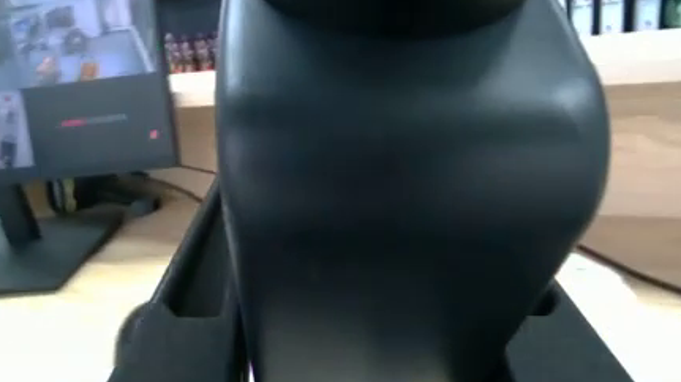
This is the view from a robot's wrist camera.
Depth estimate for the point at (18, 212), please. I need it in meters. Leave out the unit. 0.609
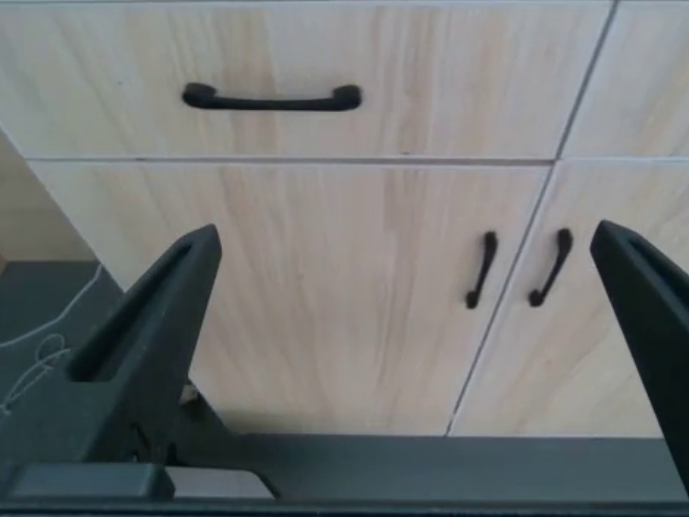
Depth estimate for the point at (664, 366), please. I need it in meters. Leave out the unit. 0.090
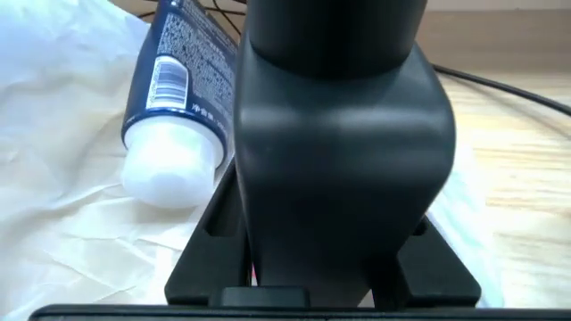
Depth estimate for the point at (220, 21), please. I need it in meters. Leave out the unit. 0.324
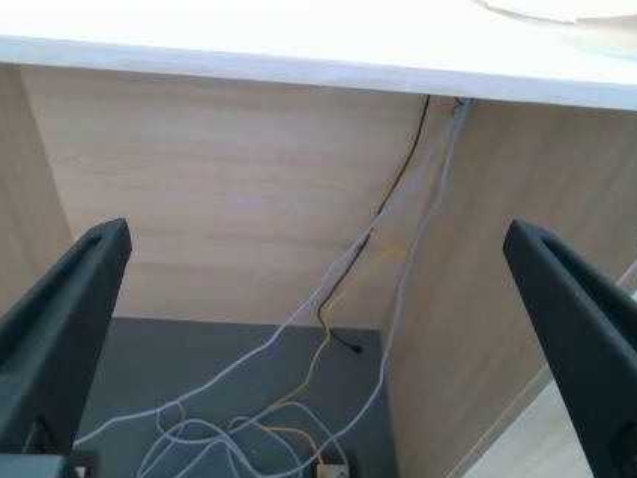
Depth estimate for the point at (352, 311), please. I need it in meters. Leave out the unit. 1.261
